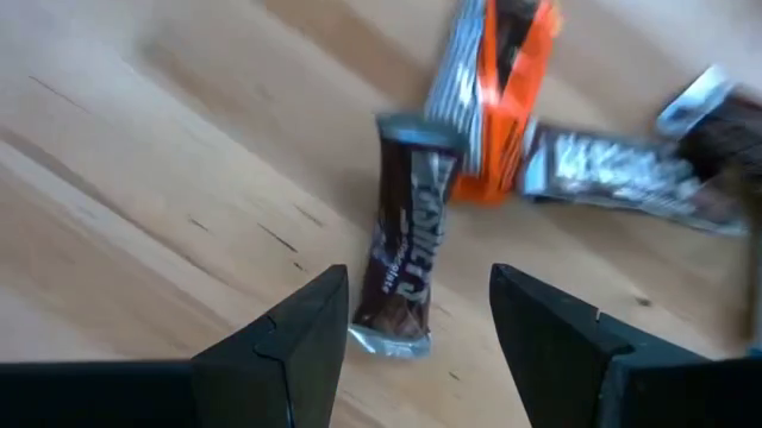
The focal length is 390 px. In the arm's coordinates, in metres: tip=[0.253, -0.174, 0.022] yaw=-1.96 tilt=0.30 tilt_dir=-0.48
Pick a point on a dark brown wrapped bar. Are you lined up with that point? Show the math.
Dark brown wrapped bar: at (411, 251)
Going straight down, the gripper lands at: (419, 265)
Error right in the image ≈ -0.003 m
Error up in the image ≈ 0.004 m
Image right, in the arm's axes = (cos(yaw), sin(yaw)) = (cos(-1.96), sin(-1.96)) = (-0.379, -0.925)
Image up, in the arm's axes = (-sin(yaw), cos(yaw)) = (0.925, -0.379)
Move = error right * image right + error up * image up = -0.003 * (-0.379, -0.925) + 0.004 * (0.925, -0.379) = (0.005, 0.001) m
Target = tip + move = (0.253, -0.174) + (0.005, 0.001) = (0.258, -0.173) m
Length of the move = sqrt(0.005^2 + 0.001^2) = 0.005 m
Lined up (within 0.02 m)? 0.005 < 0.02, so yes
